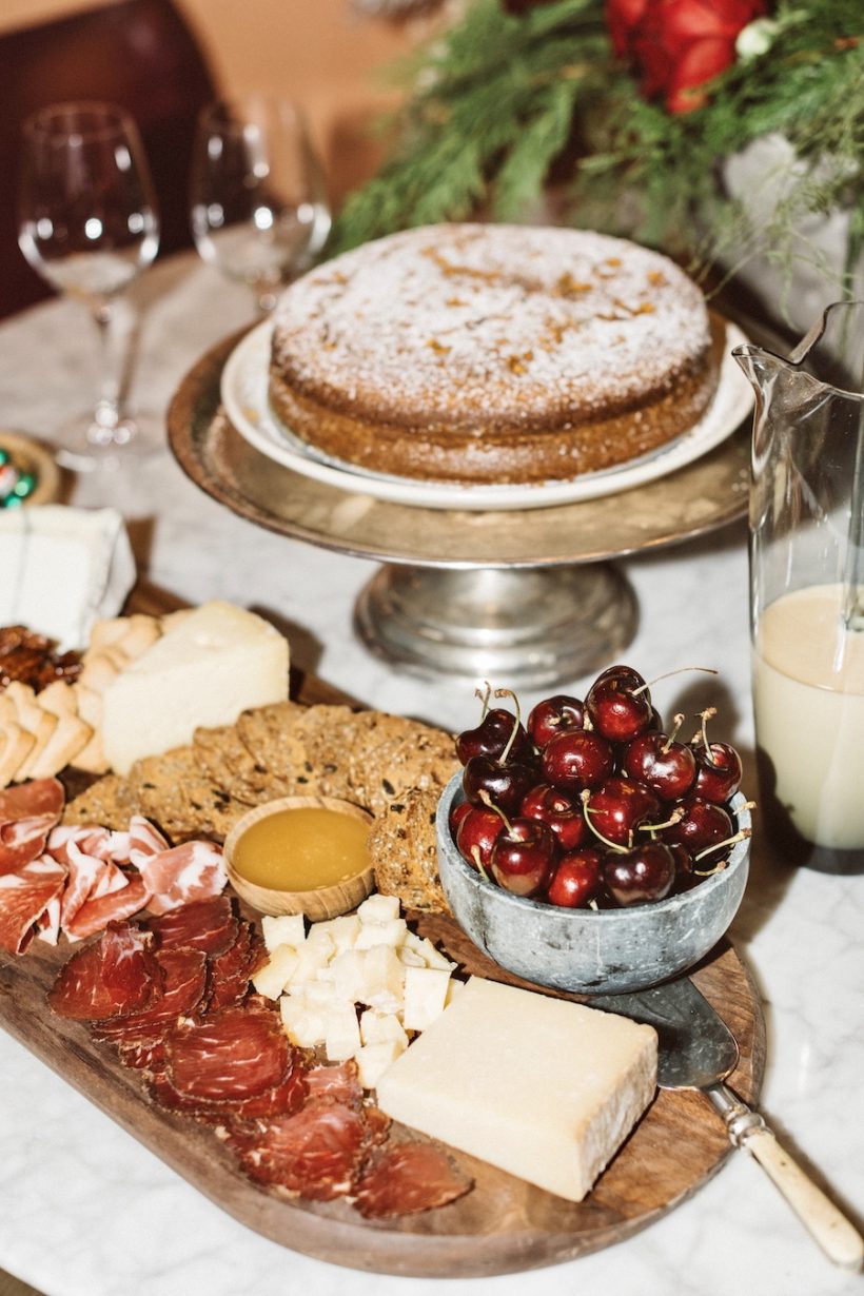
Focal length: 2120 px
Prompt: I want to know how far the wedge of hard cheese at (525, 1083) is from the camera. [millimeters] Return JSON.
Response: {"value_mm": 800}

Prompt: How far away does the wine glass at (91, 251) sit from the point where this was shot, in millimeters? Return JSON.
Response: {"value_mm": 1277}

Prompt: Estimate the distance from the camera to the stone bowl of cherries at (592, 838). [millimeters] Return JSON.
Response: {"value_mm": 844}

